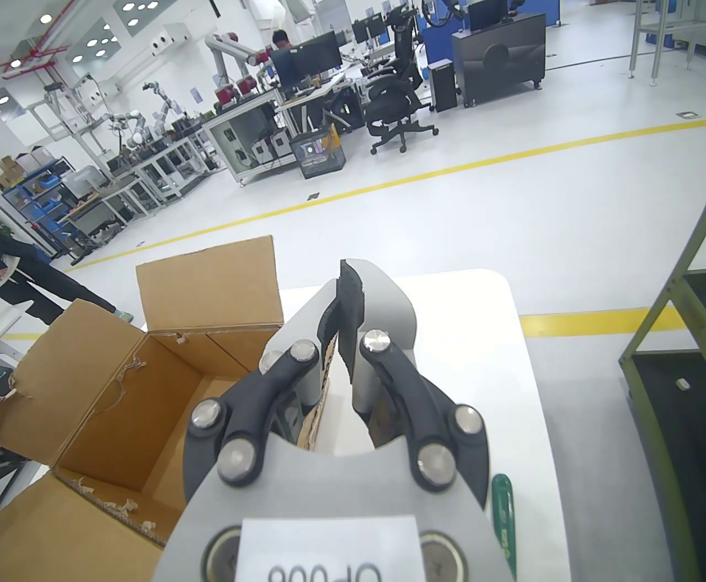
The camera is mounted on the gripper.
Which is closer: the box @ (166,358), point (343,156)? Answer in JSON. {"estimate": "box @ (166,358)"}
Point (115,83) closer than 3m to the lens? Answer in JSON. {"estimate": false}
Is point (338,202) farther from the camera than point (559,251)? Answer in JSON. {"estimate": true}
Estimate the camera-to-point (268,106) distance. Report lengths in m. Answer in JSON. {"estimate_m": 3.45}
